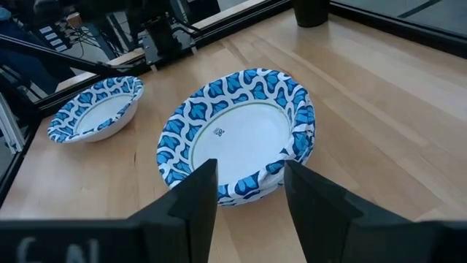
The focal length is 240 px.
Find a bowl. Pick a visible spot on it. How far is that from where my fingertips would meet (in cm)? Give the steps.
Where the fingertips would meet: at (254, 171), depth ≈ 10.9 cm
Bowl: at (95, 115), depth ≈ 49.4 cm
Ahead = object depth - fingertip depth = 49.4 - 10.9 = 38.5 cm
Right of the fingertips ≈ -29.9 cm
Down from the fingertips ≈ -5.2 cm
Straight-line distance = √(ahead² + right² + down²) = √(38.5² + (-29.9)² + (-5.2)²) = 49.0 cm
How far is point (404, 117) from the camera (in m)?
0.28
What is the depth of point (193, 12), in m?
2.05
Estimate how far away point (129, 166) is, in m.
0.36
